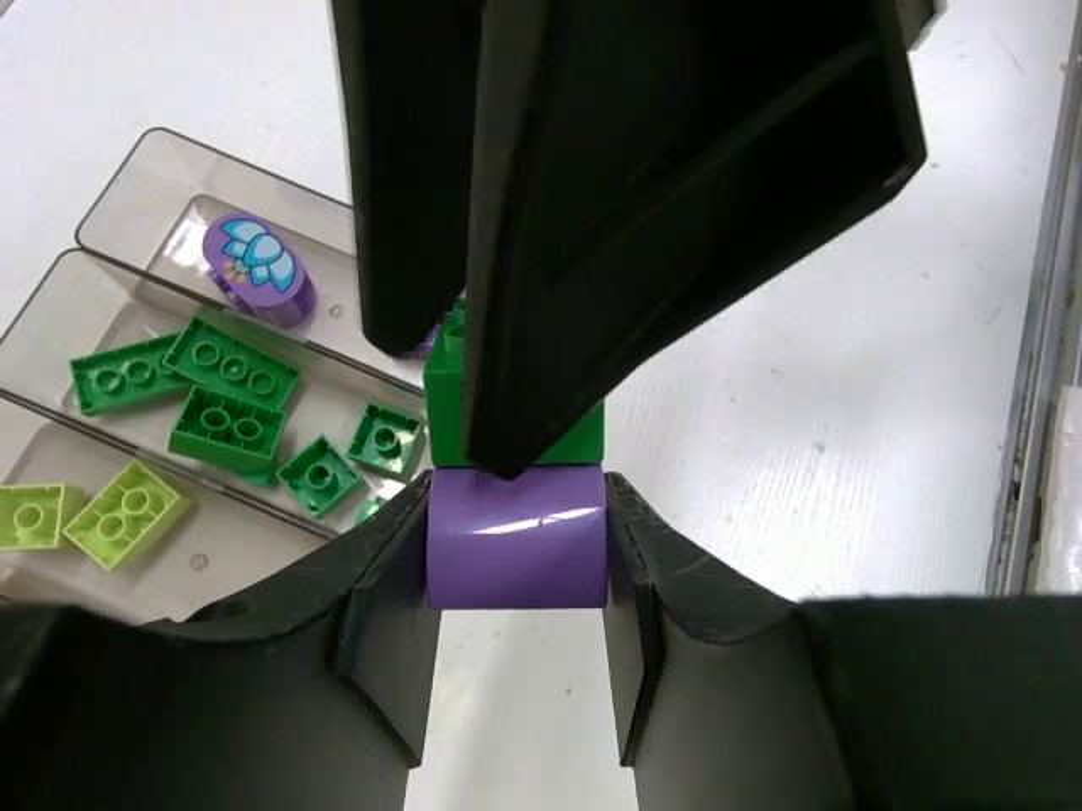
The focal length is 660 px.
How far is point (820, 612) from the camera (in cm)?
3.7
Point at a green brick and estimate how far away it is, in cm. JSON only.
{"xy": [119, 379], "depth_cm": 35.1}
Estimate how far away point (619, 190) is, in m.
0.090
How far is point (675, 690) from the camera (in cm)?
6.0
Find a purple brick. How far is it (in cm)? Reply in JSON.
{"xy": [513, 544], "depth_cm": 11.5}
